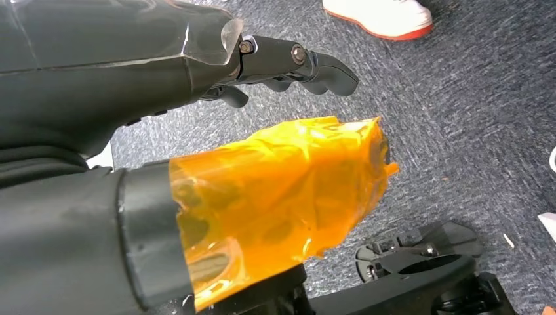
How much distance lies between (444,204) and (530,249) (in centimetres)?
13.5

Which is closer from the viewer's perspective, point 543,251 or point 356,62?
point 543,251

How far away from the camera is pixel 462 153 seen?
0.51m

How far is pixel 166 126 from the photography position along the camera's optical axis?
1.10 meters

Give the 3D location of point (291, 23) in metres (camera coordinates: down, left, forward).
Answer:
(-0.378, -0.033, 0.782)

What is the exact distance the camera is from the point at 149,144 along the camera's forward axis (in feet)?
3.81

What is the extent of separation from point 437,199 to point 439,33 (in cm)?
32.7

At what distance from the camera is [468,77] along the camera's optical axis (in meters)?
0.52

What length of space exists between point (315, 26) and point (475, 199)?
0.54 m

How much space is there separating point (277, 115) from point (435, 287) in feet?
2.16

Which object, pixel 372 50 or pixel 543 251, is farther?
pixel 372 50

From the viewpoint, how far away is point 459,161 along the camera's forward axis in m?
0.51

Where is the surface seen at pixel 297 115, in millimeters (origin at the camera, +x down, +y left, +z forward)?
(-118, -46, 740)

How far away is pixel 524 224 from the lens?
1.488ft

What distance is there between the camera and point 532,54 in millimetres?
468

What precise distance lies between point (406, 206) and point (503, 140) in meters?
0.20

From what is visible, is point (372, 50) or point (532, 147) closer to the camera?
point (532, 147)

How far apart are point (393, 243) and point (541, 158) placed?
28.0 centimetres

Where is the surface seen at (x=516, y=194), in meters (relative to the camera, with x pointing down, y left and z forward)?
(0.057, -0.392, 0.463)

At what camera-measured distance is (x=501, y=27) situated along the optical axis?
0.50 metres

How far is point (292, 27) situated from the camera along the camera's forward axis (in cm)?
77.7
